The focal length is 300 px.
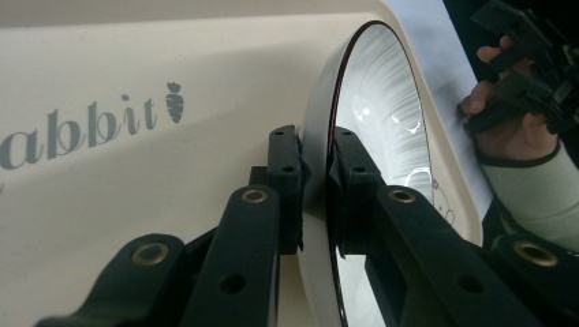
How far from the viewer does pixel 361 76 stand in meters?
0.170

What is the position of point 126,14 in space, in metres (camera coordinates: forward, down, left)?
(0.133, -0.068, 0.074)

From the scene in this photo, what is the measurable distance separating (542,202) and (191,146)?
41.0 centimetres

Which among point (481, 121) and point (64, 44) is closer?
point (64, 44)

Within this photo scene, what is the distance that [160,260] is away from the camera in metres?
0.057

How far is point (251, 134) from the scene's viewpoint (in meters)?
0.169

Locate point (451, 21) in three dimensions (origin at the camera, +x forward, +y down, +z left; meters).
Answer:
(0.451, -0.220, -0.248)

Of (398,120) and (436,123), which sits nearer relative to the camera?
(398,120)

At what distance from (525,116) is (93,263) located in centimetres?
39.0

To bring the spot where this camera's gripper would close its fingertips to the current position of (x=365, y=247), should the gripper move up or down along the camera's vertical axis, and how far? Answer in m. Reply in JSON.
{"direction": "down", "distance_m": 0.022}

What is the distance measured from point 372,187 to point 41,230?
4.45 inches

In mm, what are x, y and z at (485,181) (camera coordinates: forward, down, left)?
(388, 24, -258)

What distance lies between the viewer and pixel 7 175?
101 mm

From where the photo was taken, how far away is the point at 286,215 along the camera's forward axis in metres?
0.085

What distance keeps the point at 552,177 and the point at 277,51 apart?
1.129ft

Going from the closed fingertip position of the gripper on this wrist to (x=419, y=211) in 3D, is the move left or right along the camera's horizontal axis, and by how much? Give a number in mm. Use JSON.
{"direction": "right", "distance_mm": 21}

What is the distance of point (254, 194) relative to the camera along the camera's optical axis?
0.260ft

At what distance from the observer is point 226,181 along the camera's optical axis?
152mm

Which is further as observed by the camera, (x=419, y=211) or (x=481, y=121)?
(x=481, y=121)

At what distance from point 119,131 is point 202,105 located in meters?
0.042

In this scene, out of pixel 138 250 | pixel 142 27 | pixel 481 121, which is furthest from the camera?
pixel 481 121

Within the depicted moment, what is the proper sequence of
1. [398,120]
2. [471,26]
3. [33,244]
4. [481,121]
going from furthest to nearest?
[471,26] > [481,121] > [398,120] > [33,244]

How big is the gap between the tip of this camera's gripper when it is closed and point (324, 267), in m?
0.037

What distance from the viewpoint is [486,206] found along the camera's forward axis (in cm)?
37.4

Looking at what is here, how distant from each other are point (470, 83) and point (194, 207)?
0.458 m

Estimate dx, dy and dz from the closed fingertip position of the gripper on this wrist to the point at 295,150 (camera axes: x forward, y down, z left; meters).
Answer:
(-0.014, -0.006, 0.008)

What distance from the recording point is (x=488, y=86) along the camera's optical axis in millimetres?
340
